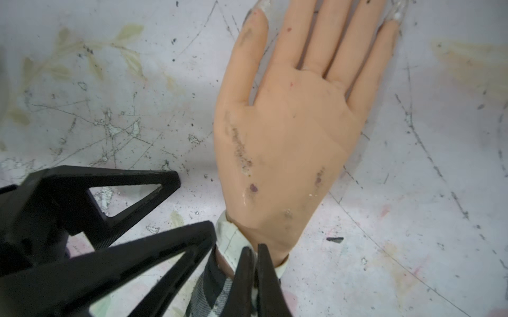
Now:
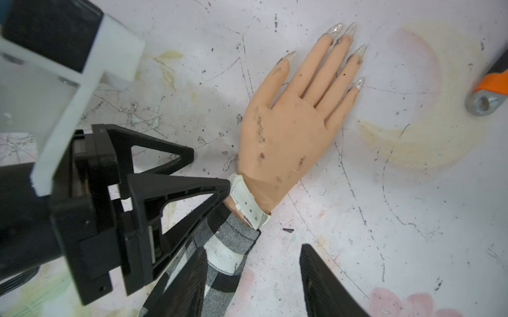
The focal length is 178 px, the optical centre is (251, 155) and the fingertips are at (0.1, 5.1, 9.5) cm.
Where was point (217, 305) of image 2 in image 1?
out of view
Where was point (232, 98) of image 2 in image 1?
[220, 68]
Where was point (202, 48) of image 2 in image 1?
[163, 7]
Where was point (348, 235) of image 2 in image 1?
[436, 237]
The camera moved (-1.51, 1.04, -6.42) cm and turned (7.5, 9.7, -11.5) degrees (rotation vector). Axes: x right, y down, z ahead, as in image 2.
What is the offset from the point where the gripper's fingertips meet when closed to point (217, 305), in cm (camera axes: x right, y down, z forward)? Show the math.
Match in image 1: out of view, so can't triangulate
Depth by eye ~ 15.4 cm
Right of the camera ~ -2.9 cm
Down from the camera ~ 12.1 cm
From the fingertips = (right, down, depth) - fingertips = (-2.9, 12.1, 15.4) - (0.1, 5.1, 9.5) = (-3.0, 7.0, 5.9) cm
Between the fingers? no
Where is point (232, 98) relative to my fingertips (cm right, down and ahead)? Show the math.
Match in image 1: (220, 68)
Lens distortion: small
Without the rotation = (220, 68) rotated by (-7.5, -9.7, 11.5) degrees = (206, 85)
Parallax in x = 206 - 232 = -26 px
Pixels from centre = 206 - 251 = -45 px
Depth = (focal length * move right - pixels from centre * move ahead) / parallax = (178 * (-1.51) - (-45) * (-6.42)) / (-26) = (-268.78 - 288.9) / (-26) = -557.68 / (-26) = 21.4 cm
Right of the camera ~ -2.3 cm
Down from the camera ~ -6.4 cm
From the fingertips = (right, down, depth) - fingertips = (-2.3, -6.4, 21.4) - (0.1, 5.1, 9.5) = (-2.4, -11.5, 11.9) cm
Between the fingers? no
